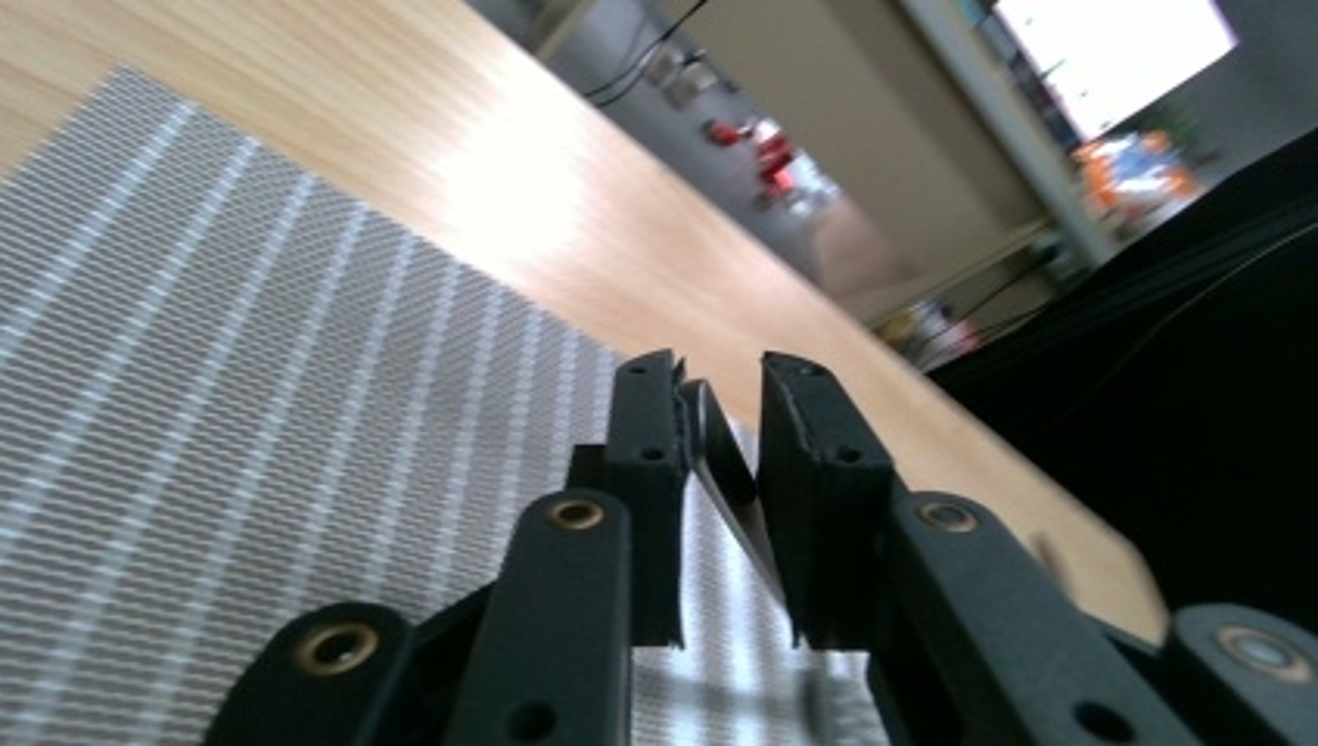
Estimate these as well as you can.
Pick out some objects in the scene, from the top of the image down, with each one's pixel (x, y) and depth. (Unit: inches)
- bright monitor screen: [1101, 60]; 66.5 in
- gray striped placemat: [240, 399]; 4.8 in

